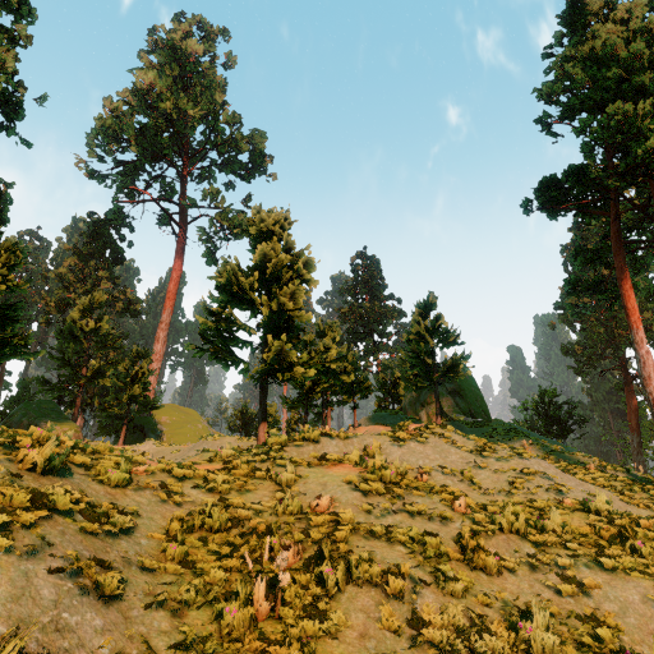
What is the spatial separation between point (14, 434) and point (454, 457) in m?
11.5

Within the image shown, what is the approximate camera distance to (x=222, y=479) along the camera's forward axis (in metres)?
9.22

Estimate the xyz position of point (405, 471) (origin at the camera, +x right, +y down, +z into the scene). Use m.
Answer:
(2.14, 3.93, 11.51)

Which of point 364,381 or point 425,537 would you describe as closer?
point 425,537

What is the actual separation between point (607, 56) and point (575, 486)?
692 inches

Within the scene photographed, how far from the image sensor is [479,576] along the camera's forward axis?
22.6 feet

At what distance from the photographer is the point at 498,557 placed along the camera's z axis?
706cm

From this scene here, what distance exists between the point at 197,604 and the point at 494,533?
5.52 meters

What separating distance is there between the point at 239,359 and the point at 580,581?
494 inches

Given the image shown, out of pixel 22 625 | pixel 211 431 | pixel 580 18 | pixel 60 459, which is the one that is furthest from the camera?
pixel 211 431

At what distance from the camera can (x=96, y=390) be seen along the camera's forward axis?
49.9 meters

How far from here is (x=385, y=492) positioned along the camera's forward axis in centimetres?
895

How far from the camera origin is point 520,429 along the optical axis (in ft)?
85.8

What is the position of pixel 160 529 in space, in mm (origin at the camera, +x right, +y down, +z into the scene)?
(-2684, 3220, 6784)

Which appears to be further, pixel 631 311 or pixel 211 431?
pixel 211 431

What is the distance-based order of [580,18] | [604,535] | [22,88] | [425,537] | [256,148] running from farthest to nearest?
[256,148], [22,88], [580,18], [604,535], [425,537]

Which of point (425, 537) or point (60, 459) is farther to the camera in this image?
point (425, 537)

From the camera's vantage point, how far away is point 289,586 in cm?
577

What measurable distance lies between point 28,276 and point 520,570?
84.5m

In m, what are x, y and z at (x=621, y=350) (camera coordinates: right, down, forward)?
(35.52, 2.68, 49.87)

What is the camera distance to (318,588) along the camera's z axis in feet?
18.9

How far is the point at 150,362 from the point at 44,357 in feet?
175

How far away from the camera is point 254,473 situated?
9.85 metres
